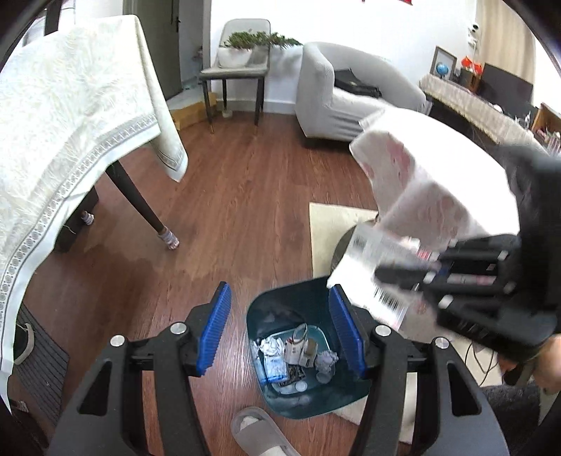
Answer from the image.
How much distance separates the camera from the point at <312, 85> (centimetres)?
Looks like 87.8 cm.

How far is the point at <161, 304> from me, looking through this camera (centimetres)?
It's roughly 57.2 cm from the lens.

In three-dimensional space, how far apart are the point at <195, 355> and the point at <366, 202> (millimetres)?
Straight line: 990 mm.

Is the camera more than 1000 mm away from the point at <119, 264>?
no

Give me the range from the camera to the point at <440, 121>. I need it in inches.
About 45.1 in from the camera.

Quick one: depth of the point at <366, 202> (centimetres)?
The camera is 93.3 cm from the point at <366, 202>.

